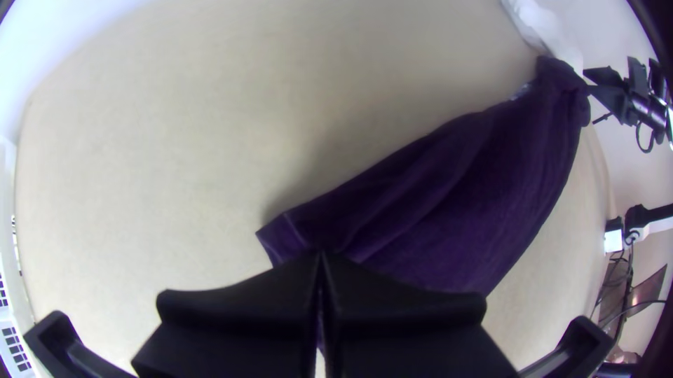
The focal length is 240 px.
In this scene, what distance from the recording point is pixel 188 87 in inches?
6.14

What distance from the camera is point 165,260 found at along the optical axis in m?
0.129

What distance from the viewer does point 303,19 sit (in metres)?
0.189

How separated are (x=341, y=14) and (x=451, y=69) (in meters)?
0.129

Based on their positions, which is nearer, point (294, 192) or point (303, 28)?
point (294, 192)

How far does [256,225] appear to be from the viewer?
14.4 cm

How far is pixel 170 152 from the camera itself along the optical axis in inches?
5.65

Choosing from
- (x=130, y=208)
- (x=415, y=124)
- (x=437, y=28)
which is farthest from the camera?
(x=437, y=28)

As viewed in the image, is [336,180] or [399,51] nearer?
[336,180]

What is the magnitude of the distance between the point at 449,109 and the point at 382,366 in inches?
8.67

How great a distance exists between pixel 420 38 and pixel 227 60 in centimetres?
20.2

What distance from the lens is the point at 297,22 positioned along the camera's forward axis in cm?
18.6

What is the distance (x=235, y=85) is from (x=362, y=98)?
0.322ft

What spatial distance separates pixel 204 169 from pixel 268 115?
2.29 inches

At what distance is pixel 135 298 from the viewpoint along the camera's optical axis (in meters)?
0.118

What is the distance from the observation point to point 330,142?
16.3 cm

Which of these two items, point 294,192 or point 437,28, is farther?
point 437,28

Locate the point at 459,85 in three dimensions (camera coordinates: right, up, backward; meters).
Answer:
(0.146, 0.113, -0.202)

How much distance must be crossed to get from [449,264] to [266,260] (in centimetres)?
12.7

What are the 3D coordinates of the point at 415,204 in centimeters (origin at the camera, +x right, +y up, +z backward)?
(6.3, -0.7, -15.1)

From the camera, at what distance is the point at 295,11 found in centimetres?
19.0

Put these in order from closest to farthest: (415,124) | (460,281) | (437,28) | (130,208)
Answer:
(130,208) → (460,281) → (415,124) → (437,28)

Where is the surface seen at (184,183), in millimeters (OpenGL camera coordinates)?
(-89, 7, -141)
